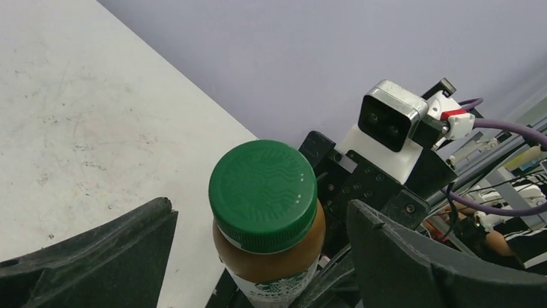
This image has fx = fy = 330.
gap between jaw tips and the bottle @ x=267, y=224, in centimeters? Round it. Approximately 4 cm.
